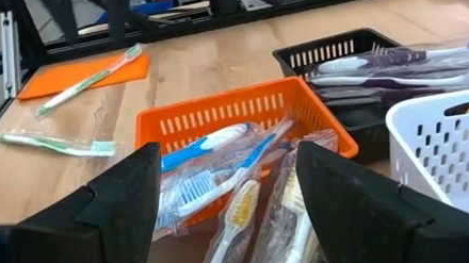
**Question:** In the photo, does the white basket @ (x=462, y=157) lie right or left of the orange basket @ (x=173, y=125)?
A: right
B: left
**Answer:** A

**Question:** If the gripper moves 0.4 m straight forward, do its fingertips undershoot the position level with the orange basket @ (x=173, y=125)?
A: No
B: Yes
**Answer:** A

**Question:** Would a 0.069 m advance along the gripper axis leave the fingertips short of the level of the white basket @ (x=462, y=157)?
A: Yes
B: No
**Answer:** A

**Question:** Considering only vertical motion in the image, which direction moves the gripper toward the white basket @ (x=462, y=157)?
A: down
B: up
**Answer:** A

